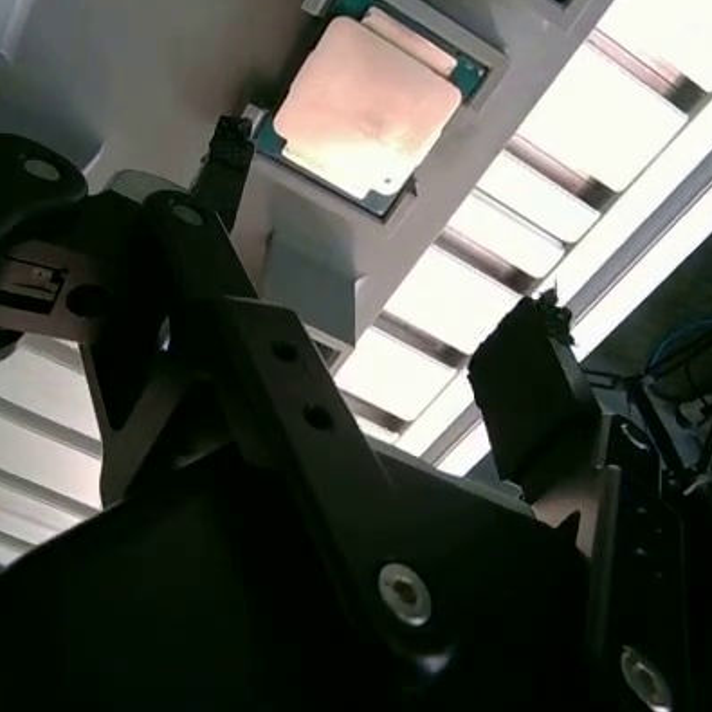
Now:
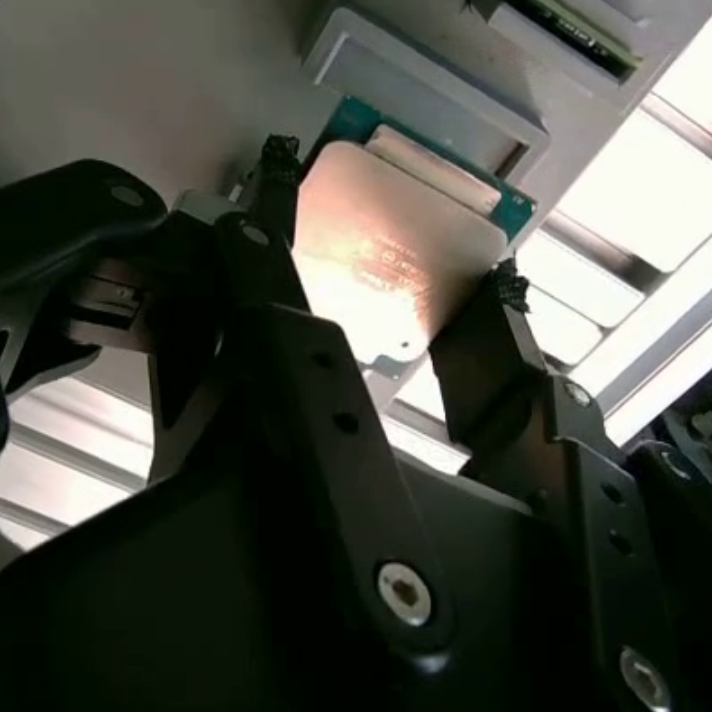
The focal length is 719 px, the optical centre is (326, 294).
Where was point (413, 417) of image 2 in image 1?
[395, 330]
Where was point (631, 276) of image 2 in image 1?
[589, 197]
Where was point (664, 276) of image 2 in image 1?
[616, 195]
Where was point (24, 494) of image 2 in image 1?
[53, 408]
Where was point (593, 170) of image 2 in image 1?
[552, 97]
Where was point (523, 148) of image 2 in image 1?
[488, 71]
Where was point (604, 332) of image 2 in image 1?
[566, 248]
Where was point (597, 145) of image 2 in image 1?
[553, 72]
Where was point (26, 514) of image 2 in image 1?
[53, 428]
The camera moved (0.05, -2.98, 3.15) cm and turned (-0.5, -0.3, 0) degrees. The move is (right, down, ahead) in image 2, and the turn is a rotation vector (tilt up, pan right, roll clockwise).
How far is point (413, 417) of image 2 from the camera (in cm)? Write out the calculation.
Match in image 1: (395, 330)
Lens distortion: small
With the camera's turn undone = (395, 330) rotated by (0.5, 0.3, 0) degrees = (399, 324)
Shift in y = 324 - 417 = -93 px
Pixels from centre = 324 - 294 = 30 px
Depth = (focal length * move down - pixels from centre * move ahead) / shift = (719 * (-2.98) - 30 * 3.15) / (-93) = (-2142.62 - 94.5) / (-93) = -2237.12 / (-93) = 24.1 cm
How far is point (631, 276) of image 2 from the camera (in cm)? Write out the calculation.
Match in image 1: (589, 197)
Lens distortion: small
With the camera's turn undone = (589, 197) rotated by (0.5, 0.3, 0) degrees = (594, 190)
Shift in y = 190 - 276 = -86 px
Pixels from centre = 190 - 294 = -104 px
Depth = (focal length * move down - pixels from centre * move ahead) / shift = (719 * (-2.98) - (-104) * 3.15) / (-86) = (-2142.62 - (-327.6)) / (-86) = -1815.02 / (-86) = 21.1 cm
